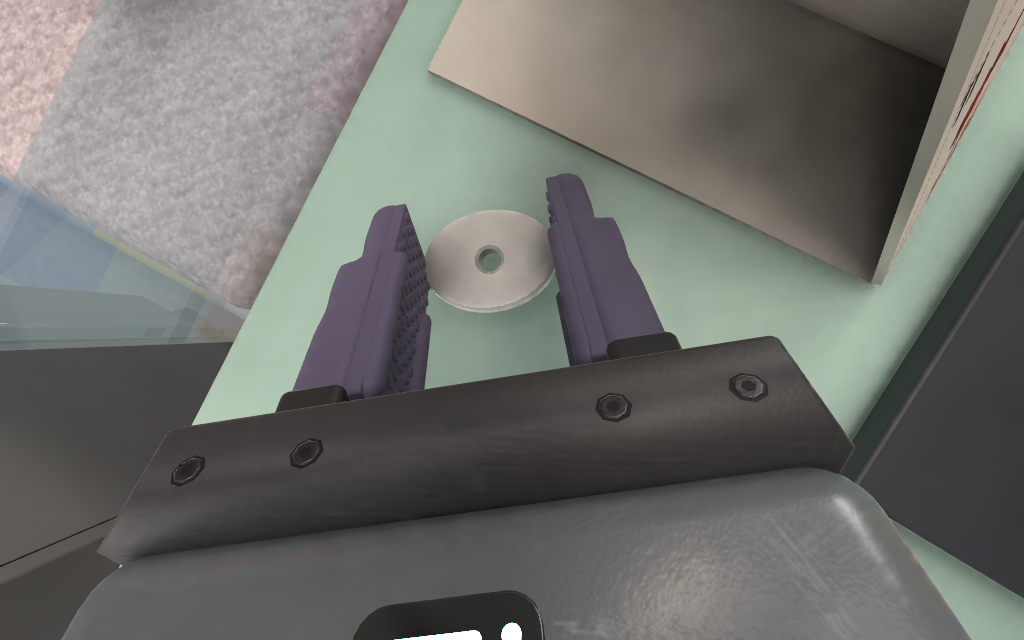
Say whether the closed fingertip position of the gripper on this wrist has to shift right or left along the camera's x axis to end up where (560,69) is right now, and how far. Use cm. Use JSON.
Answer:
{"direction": "right", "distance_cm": 2.8}

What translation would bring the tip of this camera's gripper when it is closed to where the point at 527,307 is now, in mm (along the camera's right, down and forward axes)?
(15, 24, 36)

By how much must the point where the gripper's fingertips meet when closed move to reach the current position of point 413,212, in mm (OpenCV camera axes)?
(-32, -15, 41)

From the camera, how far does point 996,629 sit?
16.8 centimetres

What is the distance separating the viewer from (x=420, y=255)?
0.487 feet

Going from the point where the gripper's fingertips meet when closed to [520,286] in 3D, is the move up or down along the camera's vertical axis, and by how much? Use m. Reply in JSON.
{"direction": "down", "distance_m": 0.019}

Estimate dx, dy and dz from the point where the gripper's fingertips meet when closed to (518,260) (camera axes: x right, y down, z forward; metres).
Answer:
(0.011, 0.010, 0.000)

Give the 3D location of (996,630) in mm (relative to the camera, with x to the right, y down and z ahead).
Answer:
(176, 112, 168)

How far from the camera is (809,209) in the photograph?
17.4 centimetres

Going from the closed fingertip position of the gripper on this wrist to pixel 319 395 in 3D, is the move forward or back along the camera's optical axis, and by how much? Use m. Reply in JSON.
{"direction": "back", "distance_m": 0.066}

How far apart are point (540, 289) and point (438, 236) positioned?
38mm

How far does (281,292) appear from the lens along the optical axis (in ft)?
0.644

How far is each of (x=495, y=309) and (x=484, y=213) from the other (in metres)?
0.032

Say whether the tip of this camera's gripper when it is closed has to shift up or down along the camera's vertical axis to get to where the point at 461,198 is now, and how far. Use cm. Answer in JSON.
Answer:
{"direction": "up", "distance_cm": 2.0}

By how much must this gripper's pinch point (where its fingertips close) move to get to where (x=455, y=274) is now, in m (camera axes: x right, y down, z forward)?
(-0.010, 0.015, 0.002)

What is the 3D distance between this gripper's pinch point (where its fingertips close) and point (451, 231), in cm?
1.1

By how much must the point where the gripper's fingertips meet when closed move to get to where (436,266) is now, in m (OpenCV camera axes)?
(-0.016, 0.012, 0.002)

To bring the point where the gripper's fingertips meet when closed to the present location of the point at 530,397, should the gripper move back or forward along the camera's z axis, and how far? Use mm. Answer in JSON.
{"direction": "back", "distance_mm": 85}

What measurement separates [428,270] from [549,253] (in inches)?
1.58

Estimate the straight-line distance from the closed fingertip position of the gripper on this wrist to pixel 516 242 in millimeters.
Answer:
11
